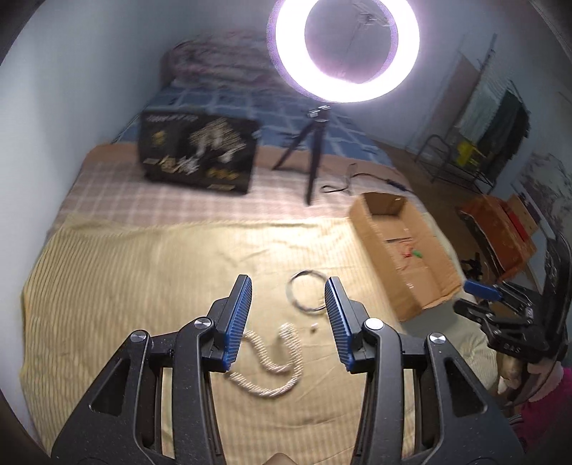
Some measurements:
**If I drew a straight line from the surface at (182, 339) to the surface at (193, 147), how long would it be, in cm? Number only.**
36.3

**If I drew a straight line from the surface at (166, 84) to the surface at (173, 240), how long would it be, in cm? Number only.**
95.8

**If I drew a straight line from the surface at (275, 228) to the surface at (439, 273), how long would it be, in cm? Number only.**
36.5

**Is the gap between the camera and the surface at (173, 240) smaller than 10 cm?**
no

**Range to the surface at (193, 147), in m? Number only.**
0.352

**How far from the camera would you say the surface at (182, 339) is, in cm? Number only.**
6.5

